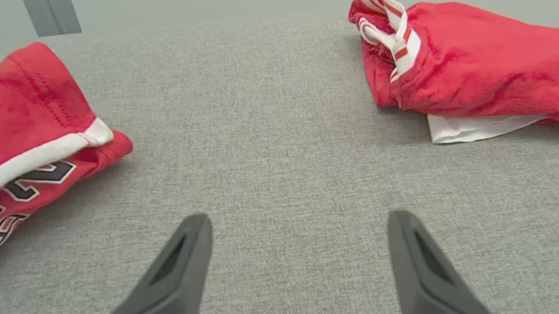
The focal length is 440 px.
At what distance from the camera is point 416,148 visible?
0.26 metres

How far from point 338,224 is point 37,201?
144mm

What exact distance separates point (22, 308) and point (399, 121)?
228 mm

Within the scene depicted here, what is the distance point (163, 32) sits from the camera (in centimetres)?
43.4

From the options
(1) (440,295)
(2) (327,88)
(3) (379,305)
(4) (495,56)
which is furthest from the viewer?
(2) (327,88)

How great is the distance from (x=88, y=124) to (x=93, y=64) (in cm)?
16.0

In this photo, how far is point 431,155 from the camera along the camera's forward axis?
25.7 cm

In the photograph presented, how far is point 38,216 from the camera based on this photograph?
223mm

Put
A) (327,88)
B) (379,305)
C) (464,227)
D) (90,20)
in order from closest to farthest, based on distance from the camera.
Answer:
(379,305)
(464,227)
(327,88)
(90,20)

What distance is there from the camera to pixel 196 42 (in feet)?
1.30

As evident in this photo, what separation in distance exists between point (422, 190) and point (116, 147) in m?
0.16

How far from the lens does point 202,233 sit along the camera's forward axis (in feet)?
0.32

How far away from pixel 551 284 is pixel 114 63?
0.33m

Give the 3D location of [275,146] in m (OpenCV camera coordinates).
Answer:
(-0.002, -0.006, 0.265)

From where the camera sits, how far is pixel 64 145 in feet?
0.69

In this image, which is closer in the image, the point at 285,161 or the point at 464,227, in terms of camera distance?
the point at 464,227

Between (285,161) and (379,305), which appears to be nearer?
(379,305)

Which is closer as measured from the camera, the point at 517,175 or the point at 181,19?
the point at 517,175

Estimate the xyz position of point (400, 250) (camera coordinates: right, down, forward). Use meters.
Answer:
(0.027, 0.021, 0.095)

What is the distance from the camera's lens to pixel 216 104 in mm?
303

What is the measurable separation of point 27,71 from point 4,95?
0.051ft

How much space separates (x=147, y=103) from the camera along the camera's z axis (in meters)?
0.31

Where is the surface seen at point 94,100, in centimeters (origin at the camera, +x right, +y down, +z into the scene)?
(-12.8, -3.9, 31.0)
